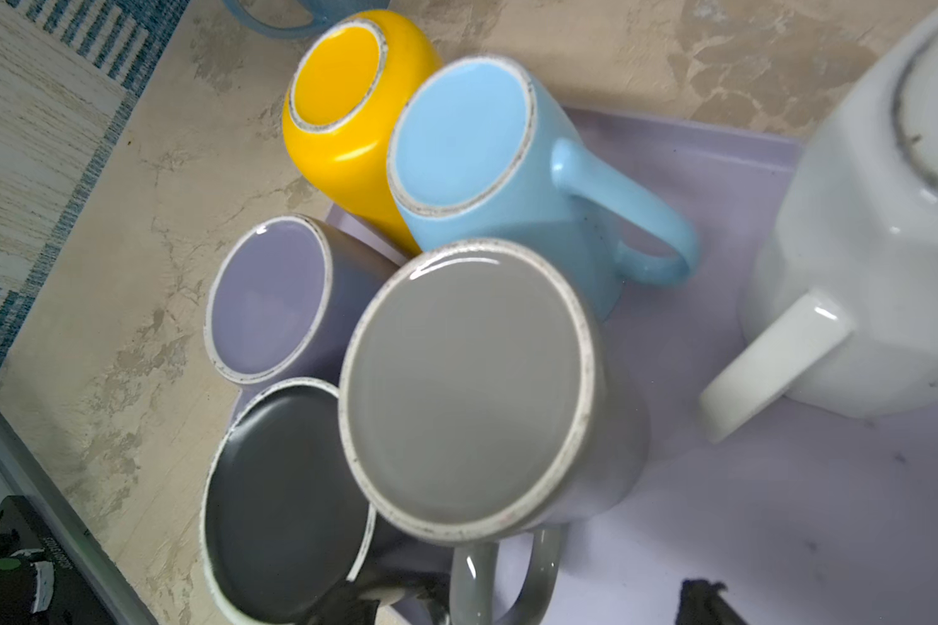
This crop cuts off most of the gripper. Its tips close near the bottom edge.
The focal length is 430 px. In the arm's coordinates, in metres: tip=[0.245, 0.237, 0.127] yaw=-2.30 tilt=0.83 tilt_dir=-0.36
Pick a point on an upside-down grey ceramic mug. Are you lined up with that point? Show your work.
Upside-down grey ceramic mug: at (464, 389)
Spot straight below the gripper: (604, 556)
Offset right in the picture ≈ -0.014 m
Offset up in the picture ≈ 0.048 m
Picture right, in the arm's axes = (cos(yaw), sin(yaw)) = (cos(-2.30), sin(-2.30)) = (-0.666, -0.746)
Picture up, in the arm's axes = (-sin(yaw), cos(yaw)) = (0.746, -0.666)
Move = offset right · picture right + offset up · picture up = -0.014 · (-0.666, -0.746) + 0.048 · (0.746, -0.666) = (0.045, -0.022) m
New position = tip + move = (0.245, 0.237) + (0.045, -0.022) = (0.290, 0.215) m
Length of the move = √(0.045² + (-0.022)²) = 0.050 m
Lined up (within 0.02 m)? 0.050 ≥ 0.02, so no
